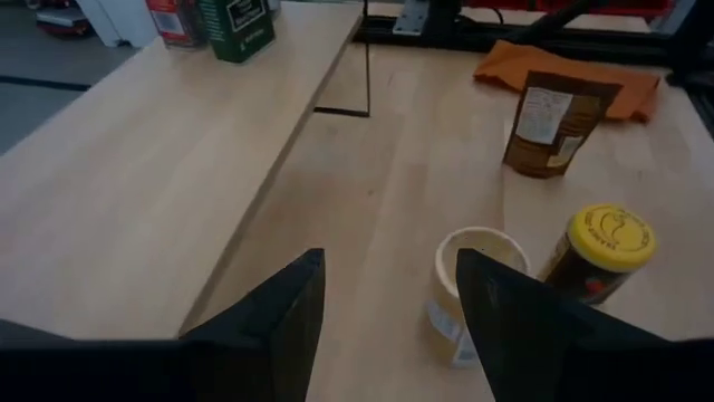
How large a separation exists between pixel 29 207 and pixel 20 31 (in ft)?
12.07

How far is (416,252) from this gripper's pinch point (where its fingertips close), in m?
0.25

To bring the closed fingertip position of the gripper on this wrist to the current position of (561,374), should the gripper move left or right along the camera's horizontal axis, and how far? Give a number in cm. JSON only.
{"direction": "right", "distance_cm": 2.4}

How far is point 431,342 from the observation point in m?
0.29

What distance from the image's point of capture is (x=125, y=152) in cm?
25.1

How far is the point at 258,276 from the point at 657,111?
55.9 cm

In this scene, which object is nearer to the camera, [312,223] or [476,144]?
[312,223]

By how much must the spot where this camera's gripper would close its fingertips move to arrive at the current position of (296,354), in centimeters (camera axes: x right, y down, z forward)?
(-2.3, 1.2, -3.5)

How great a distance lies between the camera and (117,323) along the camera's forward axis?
0.545 feet

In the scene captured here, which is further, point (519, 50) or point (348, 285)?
point (519, 50)

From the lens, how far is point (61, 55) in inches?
96.66

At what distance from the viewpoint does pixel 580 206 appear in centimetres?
38.6

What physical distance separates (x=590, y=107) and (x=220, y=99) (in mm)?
336

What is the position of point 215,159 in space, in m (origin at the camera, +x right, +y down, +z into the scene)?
(-0.096, -0.030, 0.241)

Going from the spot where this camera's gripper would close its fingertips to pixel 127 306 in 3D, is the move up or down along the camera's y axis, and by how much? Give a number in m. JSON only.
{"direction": "down", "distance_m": 0.030}

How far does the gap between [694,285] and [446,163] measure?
0.26 m

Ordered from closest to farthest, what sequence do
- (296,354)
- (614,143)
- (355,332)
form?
(296,354)
(355,332)
(614,143)

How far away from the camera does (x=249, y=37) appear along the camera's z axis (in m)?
0.32

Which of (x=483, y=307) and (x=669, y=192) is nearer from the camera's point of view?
(x=483, y=307)

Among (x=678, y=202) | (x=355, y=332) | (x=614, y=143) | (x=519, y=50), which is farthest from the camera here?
(x=519, y=50)

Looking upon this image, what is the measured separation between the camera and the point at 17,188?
0.23 m

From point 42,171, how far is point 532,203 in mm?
429

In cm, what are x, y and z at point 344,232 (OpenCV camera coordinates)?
(-1.6, 3.0, 37.8)

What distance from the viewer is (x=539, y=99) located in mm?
356

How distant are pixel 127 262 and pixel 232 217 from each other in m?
0.06

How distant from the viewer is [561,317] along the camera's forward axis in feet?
0.21

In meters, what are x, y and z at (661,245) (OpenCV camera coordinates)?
(0.296, 0.040, 0.350)
